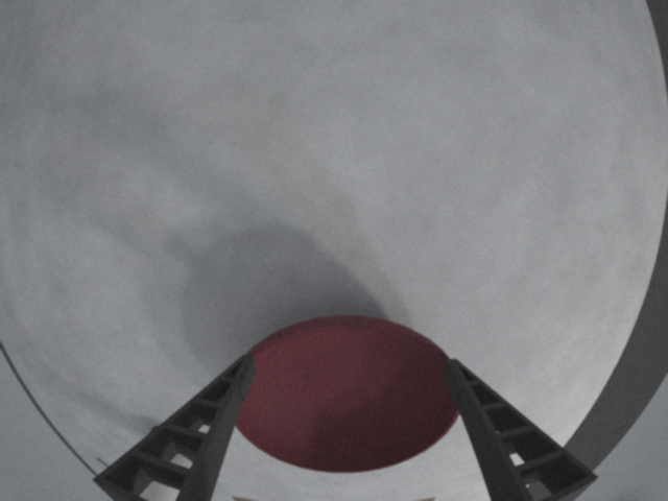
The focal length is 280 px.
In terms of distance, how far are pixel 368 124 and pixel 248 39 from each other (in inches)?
3.46

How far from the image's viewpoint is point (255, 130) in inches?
5.62

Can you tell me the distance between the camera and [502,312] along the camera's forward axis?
17.6cm

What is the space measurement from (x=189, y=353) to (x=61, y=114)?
23.1 cm

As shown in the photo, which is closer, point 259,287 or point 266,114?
point 266,114

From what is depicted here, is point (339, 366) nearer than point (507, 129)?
No

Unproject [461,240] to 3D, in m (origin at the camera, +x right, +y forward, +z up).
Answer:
(0.078, 0.160, 0.006)

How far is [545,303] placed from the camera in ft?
0.571

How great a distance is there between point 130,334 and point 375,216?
22.3 cm

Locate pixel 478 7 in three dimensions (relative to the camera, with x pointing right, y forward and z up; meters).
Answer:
(0.090, 0.111, 0.151)

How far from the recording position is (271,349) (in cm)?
16.7

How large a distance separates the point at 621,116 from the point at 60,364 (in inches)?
26.07

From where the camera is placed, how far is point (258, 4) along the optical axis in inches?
4.59

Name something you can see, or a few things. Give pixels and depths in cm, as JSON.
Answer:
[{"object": "bowl", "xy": [347, 395], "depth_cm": 19.7}]

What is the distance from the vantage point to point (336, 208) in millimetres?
156

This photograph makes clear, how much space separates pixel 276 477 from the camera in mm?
258

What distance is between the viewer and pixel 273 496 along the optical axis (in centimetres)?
28.1
